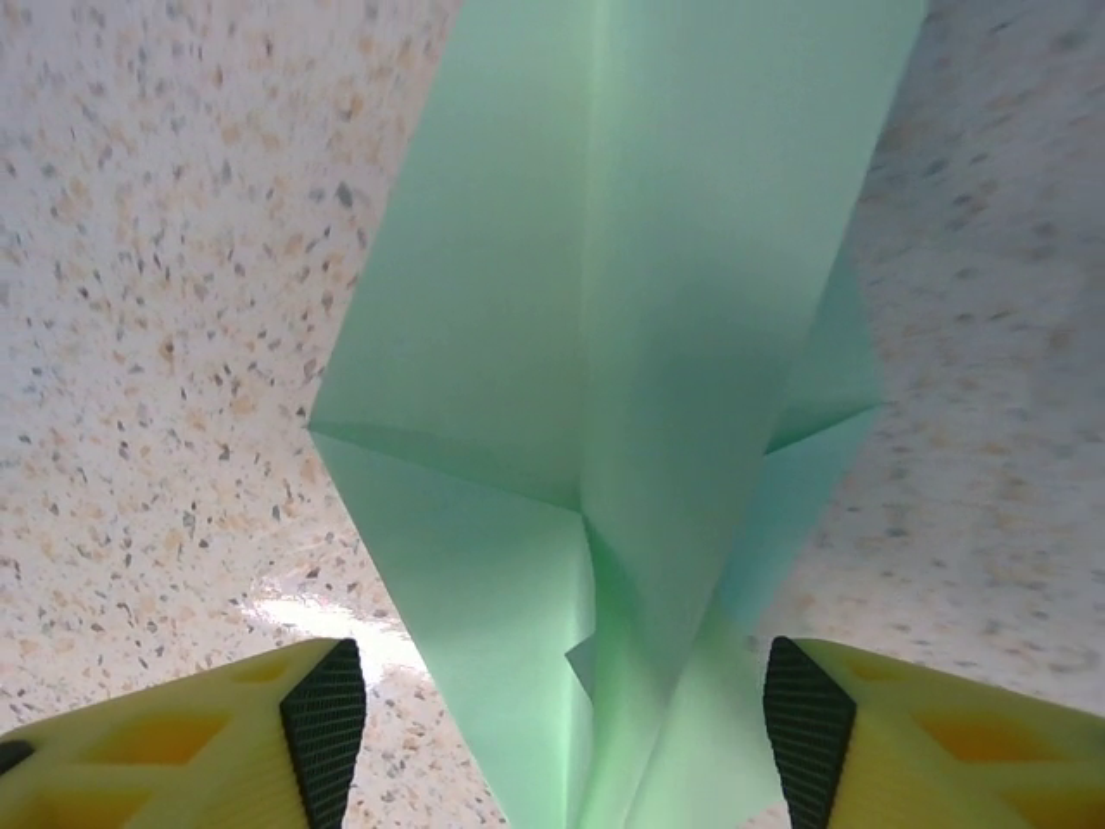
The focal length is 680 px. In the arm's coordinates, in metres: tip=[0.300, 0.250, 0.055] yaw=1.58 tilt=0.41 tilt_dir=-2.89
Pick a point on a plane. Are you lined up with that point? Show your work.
Plane: pixel (637, 259)
Going straight down, the gripper lands at: (587, 578)
Offset right in the image ~ 0.011 m
Offset up in the image ~ 0.063 m
Image right, in the arm's axes = (cos(yaw), sin(yaw)) = (cos(1.58), sin(1.58)) = (-0.009, 1.000)
Image up, in the arm's axes = (-sin(yaw), cos(yaw)) = (-1.000, -0.009)
Move = offset right * image right + offset up * image up = 0.011 * (-0.009, 1.000) + 0.063 * (-1.000, -0.009) = (-0.063, 0.010) m
Target = tip + move = (0.300, 0.250) + (-0.063, 0.010) = (0.237, 0.260) m
Length of the move = sqrt((-0.063)**2 + 0.010**2) = 0.064 m
Lined up (within 0.02 m)? 0.064 >= 0.02, so no
